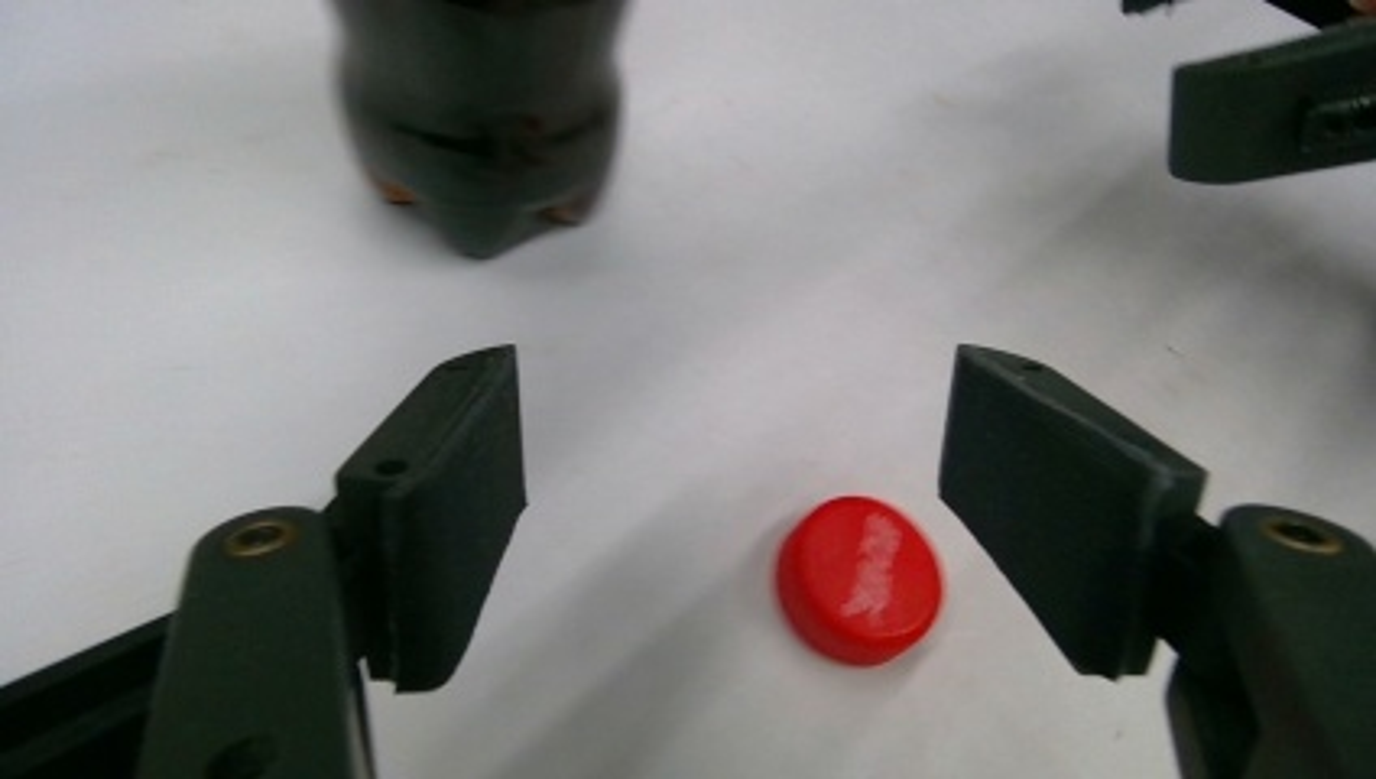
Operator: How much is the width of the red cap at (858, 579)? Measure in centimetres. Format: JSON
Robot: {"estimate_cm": 2.9}
